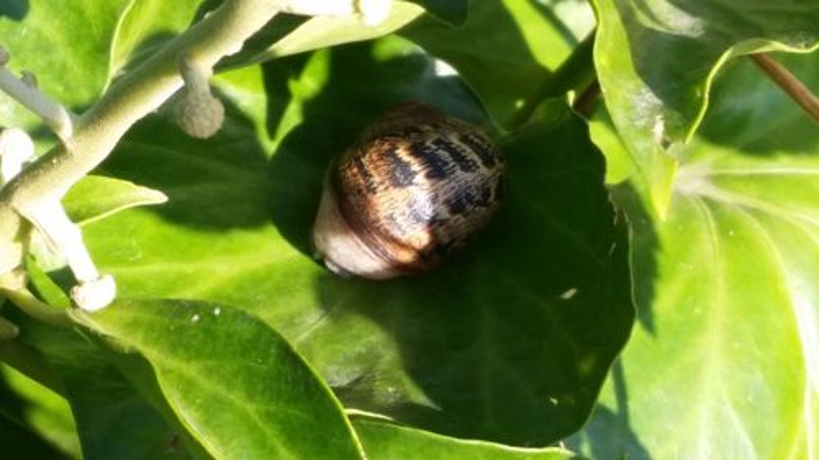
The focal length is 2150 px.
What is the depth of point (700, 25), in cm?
29.4
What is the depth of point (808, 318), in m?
0.366
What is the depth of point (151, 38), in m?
0.326
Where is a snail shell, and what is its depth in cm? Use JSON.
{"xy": [407, 193], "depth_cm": 33.8}
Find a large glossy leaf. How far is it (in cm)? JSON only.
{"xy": [395, 329], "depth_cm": 32.7}
